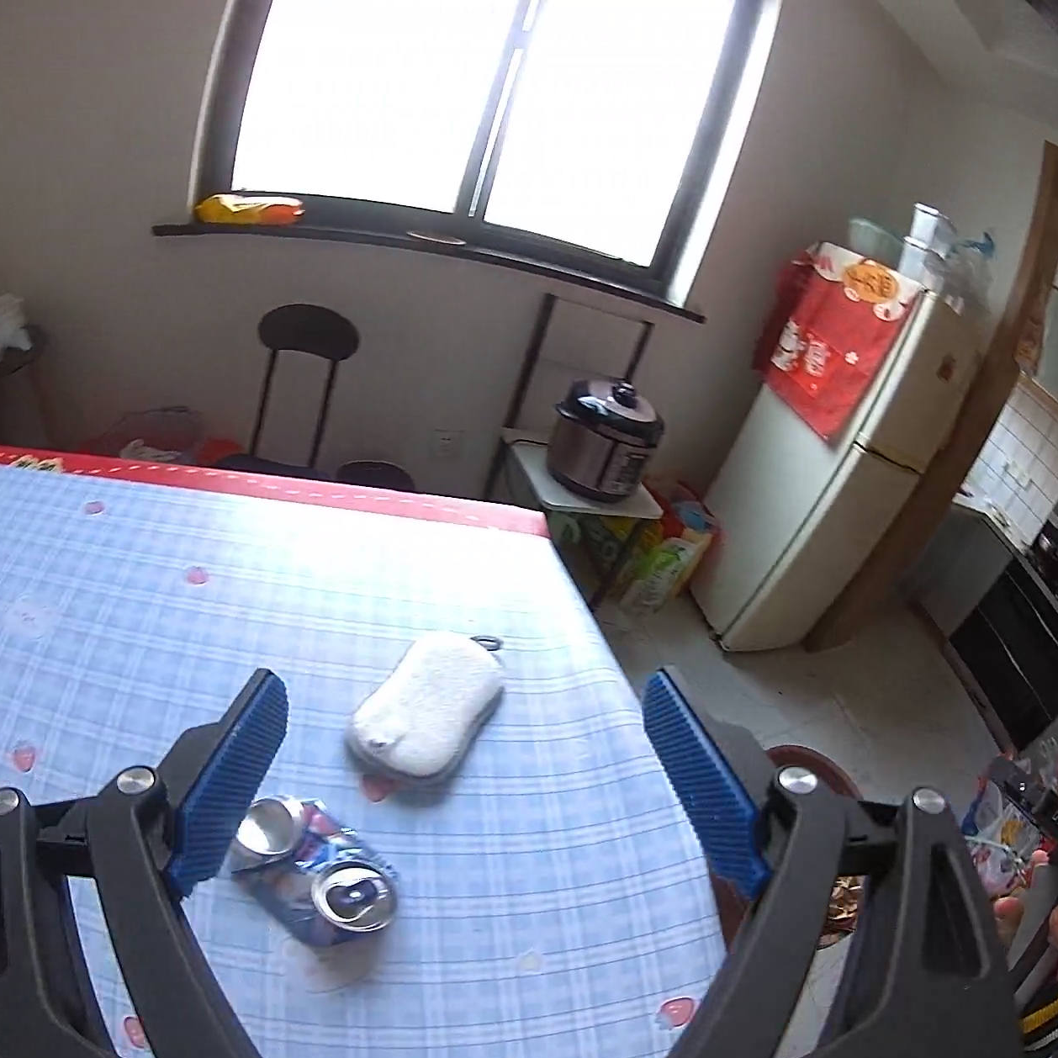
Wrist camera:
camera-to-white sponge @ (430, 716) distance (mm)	396
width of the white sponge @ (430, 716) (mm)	89
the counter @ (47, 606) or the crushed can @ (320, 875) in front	crushed can
